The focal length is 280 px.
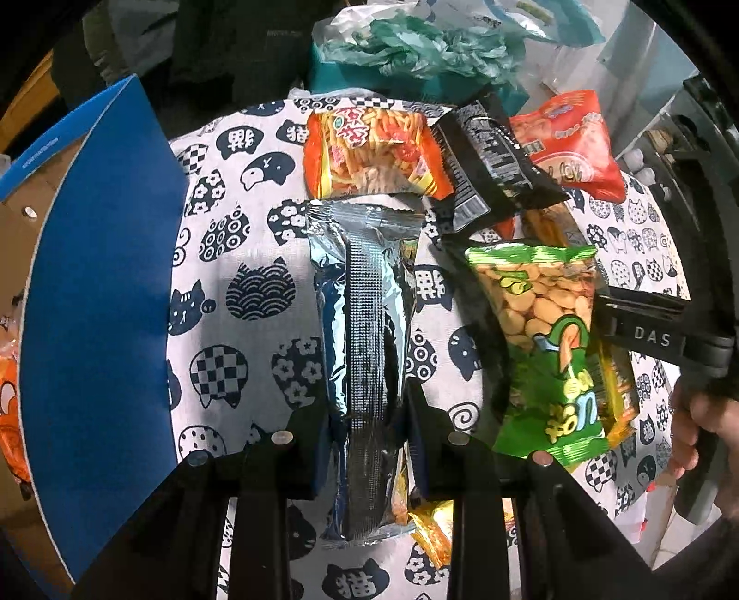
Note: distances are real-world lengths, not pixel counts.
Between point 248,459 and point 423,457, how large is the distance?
0.050 metres

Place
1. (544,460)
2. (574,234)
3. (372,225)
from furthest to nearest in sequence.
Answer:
(574,234) > (372,225) > (544,460)

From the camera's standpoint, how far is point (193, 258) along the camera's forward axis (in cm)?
15.8

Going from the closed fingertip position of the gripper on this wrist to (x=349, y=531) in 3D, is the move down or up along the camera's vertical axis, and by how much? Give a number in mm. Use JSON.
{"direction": "down", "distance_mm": 60}

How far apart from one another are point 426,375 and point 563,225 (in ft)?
0.517

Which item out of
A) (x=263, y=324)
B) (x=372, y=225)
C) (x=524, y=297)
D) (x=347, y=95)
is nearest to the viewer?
(x=372, y=225)

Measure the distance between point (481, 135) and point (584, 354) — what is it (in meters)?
0.140

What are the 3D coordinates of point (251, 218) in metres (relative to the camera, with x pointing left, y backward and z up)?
(0.072, -0.158, 0.058)

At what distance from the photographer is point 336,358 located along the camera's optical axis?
9.0cm

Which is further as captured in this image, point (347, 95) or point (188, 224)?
point (347, 95)

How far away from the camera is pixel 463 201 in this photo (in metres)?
0.160

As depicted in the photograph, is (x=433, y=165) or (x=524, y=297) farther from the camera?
(x=433, y=165)

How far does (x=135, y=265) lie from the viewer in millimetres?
110

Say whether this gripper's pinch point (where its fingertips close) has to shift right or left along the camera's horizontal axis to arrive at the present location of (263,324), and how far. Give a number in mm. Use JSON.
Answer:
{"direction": "left", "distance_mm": 55}

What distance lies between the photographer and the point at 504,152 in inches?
5.44

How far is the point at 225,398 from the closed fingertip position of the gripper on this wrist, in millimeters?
76

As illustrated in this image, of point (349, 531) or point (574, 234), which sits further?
point (574, 234)

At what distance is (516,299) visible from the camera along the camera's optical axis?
4.87 inches

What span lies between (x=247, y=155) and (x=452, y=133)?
0.482 ft

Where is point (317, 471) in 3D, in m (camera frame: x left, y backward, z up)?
(0.014, -0.068, -0.044)

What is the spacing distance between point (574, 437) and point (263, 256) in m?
0.193

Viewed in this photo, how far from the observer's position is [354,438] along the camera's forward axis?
0.090 meters

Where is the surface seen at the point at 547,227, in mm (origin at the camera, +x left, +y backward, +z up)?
(-140, -182, 65)

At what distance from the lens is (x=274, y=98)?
269mm

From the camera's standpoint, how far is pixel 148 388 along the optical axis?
0.371 ft

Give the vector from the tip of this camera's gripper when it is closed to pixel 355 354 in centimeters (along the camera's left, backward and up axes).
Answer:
(0.4, 4.1, 2.1)

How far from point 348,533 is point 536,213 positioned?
247 millimetres
